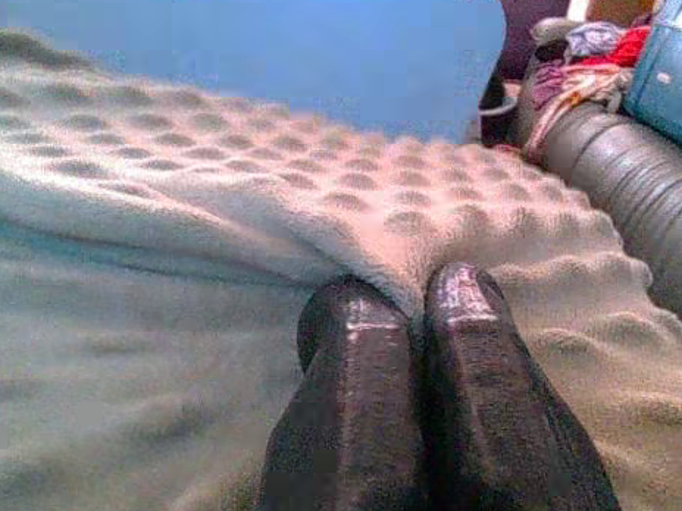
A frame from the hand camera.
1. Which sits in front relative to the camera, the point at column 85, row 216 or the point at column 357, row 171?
the point at column 85, row 216
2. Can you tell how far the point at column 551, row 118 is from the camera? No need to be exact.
131 cm
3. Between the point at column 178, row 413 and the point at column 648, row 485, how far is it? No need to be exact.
7 cm
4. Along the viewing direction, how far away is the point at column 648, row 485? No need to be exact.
9 cm
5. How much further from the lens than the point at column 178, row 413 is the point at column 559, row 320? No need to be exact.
3 cm
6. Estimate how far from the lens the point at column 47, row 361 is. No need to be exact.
10 cm
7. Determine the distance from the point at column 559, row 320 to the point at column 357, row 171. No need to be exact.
7 cm
